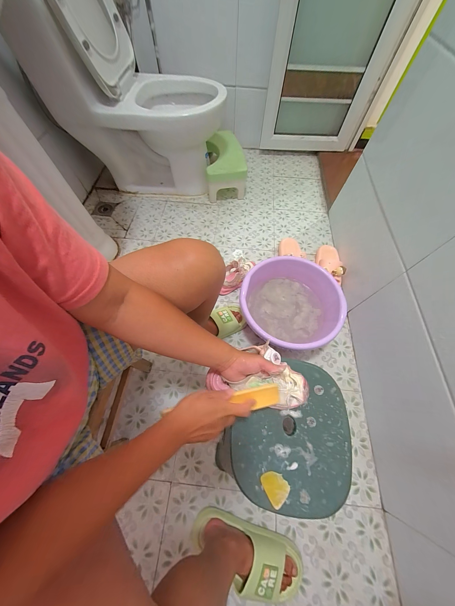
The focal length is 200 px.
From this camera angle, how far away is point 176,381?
703 millimetres

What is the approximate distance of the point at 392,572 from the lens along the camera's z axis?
51.8 cm

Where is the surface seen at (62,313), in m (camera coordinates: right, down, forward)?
(-0.191, 0.012, 0.230)

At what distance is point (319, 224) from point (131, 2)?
1.675 metres

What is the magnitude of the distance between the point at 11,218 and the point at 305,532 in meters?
0.888

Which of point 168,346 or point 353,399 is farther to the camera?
point 353,399

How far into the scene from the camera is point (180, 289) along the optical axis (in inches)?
13.20

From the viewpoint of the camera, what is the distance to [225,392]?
1.139 ft

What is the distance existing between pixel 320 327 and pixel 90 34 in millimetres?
1371

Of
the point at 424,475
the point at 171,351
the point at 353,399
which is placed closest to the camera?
the point at 171,351

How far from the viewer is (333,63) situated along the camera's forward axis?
0.938m

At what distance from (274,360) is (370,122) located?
5.478 ft

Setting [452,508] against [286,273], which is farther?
[286,273]

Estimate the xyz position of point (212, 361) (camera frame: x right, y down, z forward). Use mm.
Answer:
(-27, 106, 359)

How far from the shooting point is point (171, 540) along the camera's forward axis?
53.2 centimetres

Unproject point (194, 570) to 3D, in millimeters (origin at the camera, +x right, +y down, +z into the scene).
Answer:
(-53, 431, 321)

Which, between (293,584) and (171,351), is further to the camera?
(293,584)

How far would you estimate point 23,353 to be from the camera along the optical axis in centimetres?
18.7

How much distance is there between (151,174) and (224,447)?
1.461 meters

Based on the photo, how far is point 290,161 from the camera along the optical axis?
131.5cm

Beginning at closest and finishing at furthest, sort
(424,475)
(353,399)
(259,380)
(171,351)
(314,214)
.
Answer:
(171,351)
(259,380)
(424,475)
(353,399)
(314,214)

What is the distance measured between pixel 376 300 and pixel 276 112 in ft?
4.024

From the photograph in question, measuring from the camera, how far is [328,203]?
1183mm
